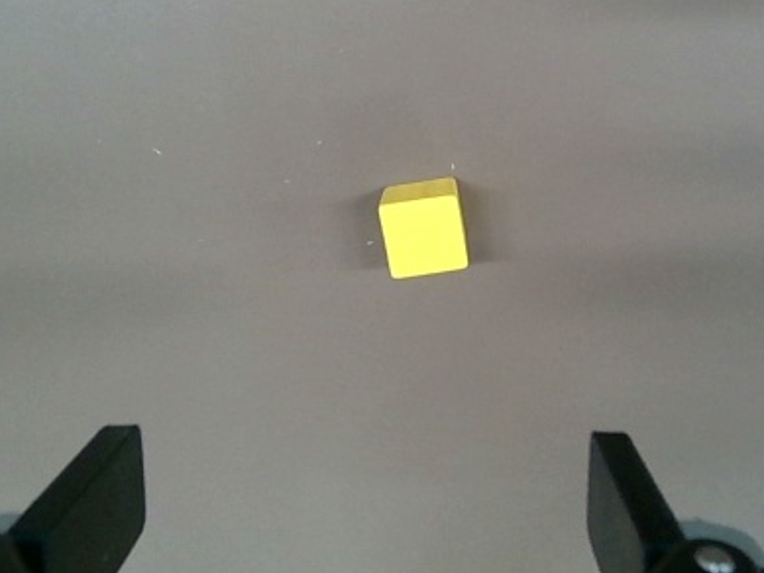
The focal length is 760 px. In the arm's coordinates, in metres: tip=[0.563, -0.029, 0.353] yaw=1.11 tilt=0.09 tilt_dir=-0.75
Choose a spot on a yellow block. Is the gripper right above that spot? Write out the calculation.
Yellow block: at (421, 214)
Spot straight below the gripper: (415, 156)
Gap right in the picture ≈ 0.005 m
Gap up in the picture ≈ -0.028 m
Picture right, in the arm's axes = (cos(yaw), sin(yaw)) = (cos(1.11), sin(1.11)) = (0.445, 0.896)
Picture up, in the arm's axes = (-sin(yaw), cos(yaw)) = (-0.896, 0.445)
Move = gap right × picture right + gap up × picture up = 0.005 × (0.445, 0.896) + (-0.028) × (-0.896, 0.445) = (0.027, -0.008) m
Goal = tip + move = (0.563, -0.029) + (0.027, -0.008) = (0.590, -0.037) m
Length of the move = √(0.027² + (-0.008)²) = 0.028 m
Lined up (within 0.02 m)? 0.028 ≥ 0.02, so no
